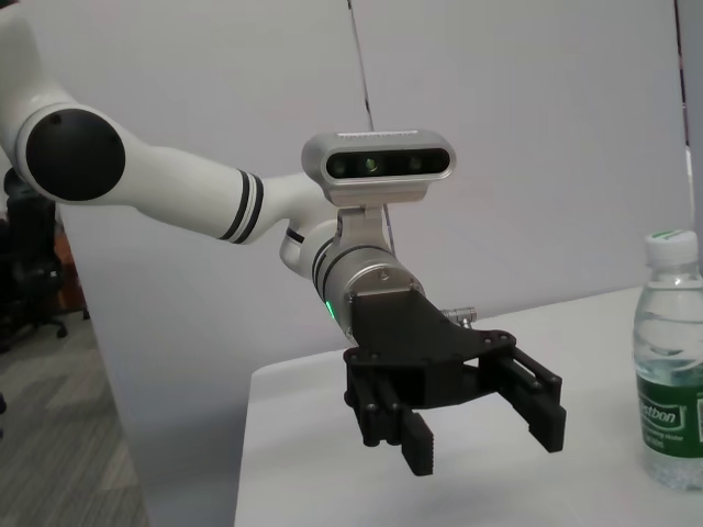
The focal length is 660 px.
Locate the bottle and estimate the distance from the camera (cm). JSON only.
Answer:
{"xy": [670, 374], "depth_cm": 45.1}

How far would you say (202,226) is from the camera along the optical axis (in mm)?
519

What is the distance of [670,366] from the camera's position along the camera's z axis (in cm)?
45.0

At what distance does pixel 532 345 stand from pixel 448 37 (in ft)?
1.255

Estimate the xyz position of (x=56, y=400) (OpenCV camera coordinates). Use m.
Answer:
(-1.311, 0.587, 2.913)

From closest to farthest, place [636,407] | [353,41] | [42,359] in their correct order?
1. [636,407]
2. [353,41]
3. [42,359]

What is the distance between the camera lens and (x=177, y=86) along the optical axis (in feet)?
2.607

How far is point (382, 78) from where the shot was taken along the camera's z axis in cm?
81.4

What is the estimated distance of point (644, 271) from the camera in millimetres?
910

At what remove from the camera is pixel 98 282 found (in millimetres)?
835

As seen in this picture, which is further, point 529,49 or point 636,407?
point 529,49

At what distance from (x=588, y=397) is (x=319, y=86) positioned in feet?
1.535

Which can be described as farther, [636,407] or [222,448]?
[222,448]

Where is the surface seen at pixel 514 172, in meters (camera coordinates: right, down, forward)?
(0.200, -0.119, 0.858)

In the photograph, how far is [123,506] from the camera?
191.7cm

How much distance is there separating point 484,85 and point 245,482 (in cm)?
54.4

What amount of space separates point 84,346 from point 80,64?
10.461ft

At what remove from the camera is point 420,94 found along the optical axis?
0.823 metres
